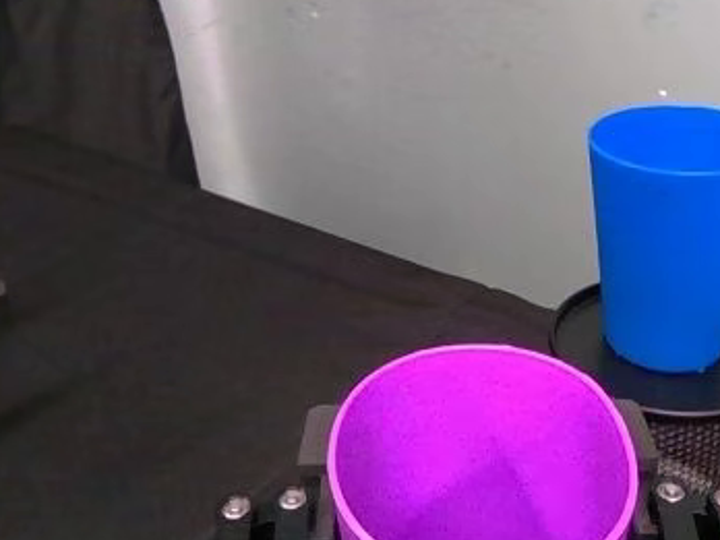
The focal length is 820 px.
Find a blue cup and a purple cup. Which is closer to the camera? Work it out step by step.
Blue cup: at (667, 210), depth ~ 25.3 cm
Purple cup: at (483, 462), depth ~ 16.6 cm
Depths: 16.6 < 25.3
Closer to the camera: purple cup
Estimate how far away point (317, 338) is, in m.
0.473
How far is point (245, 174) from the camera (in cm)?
108.8
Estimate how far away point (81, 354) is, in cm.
46.8
